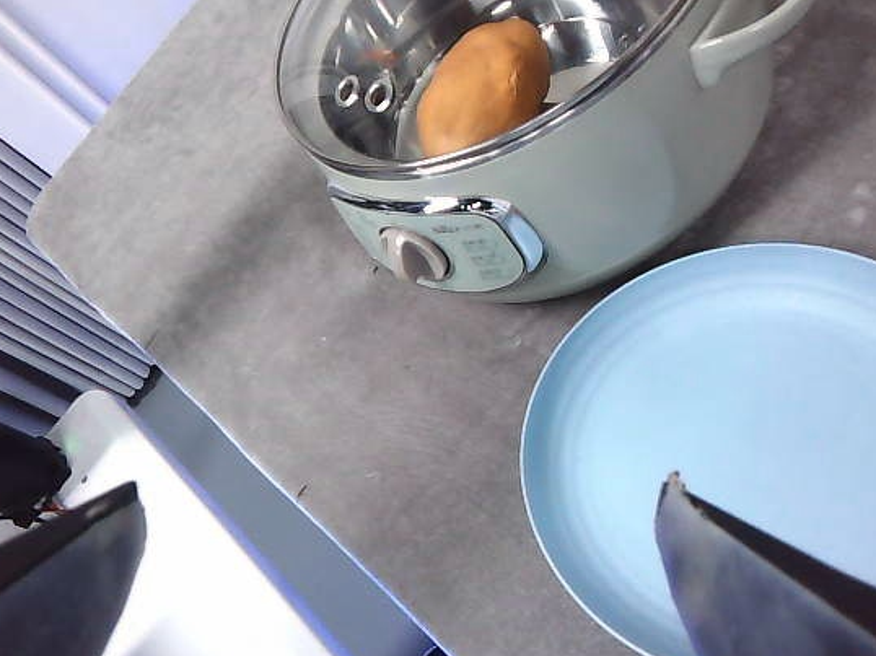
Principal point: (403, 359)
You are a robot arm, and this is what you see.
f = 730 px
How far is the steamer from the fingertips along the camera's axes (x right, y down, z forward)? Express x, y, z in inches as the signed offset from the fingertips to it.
(2.6, -4.4, 7.3)

